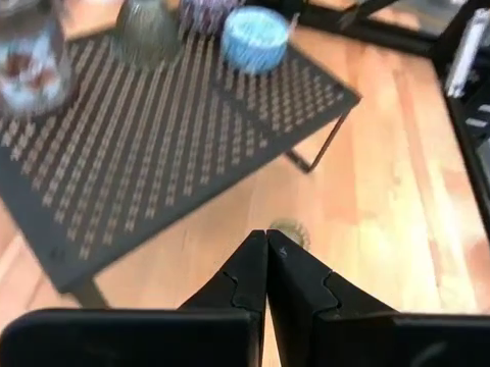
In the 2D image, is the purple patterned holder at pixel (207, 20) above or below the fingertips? Above
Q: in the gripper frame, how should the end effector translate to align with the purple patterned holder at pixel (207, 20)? 3.6 cm to the left, then 9.9 cm up
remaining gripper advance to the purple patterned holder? Roughly 26.9 cm
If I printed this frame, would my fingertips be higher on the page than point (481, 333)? Yes
